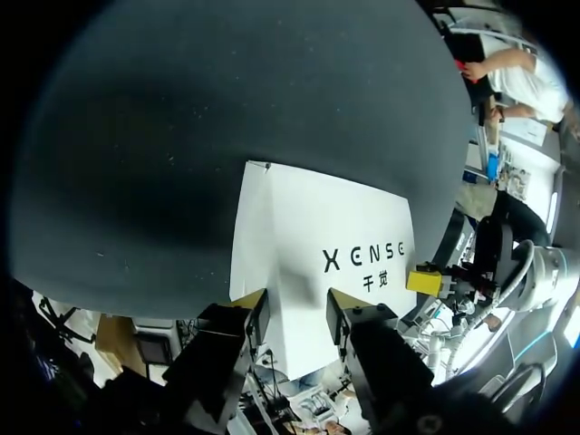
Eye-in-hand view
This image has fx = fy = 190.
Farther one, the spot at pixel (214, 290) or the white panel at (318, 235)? the spot at pixel (214, 290)
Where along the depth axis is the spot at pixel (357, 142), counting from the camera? 7.7 inches
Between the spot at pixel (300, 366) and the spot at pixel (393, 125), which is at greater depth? the spot at pixel (393, 125)
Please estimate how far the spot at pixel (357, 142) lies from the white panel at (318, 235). 5.1 inches
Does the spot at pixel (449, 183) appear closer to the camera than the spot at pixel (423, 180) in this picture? no
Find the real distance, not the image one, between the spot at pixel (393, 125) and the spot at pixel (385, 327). 9.9 inches
